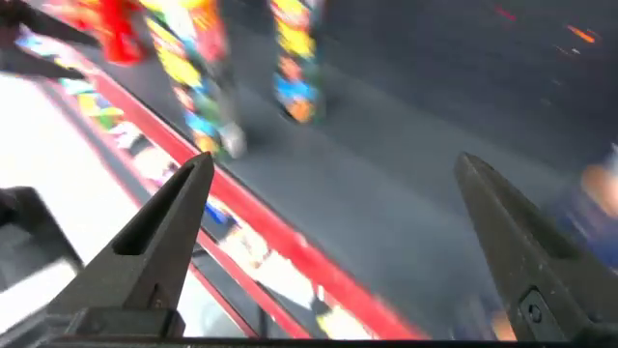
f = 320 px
distance from camera to the spot at pixel (539, 232), in inches? Return JSON.
=> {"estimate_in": 3.3}
Compute the depth of the spot at pixel (331, 48) in camera coordinates. Give it in inches. Return JSON.
=> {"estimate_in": 21.7}
How far is the spot at pixel (264, 31) from me, looking through this camera, in inches? Return JSON.
=> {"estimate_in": 25.7}
Can you tell if the spot at pixel (358, 136) is closer to the camera than the spot at pixel (578, 274)? Return JSON.
=> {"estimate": false}
Depth of the spot at pixel (142, 244) from the viewer, in inches? Return JSON.
=> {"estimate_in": 3.3}
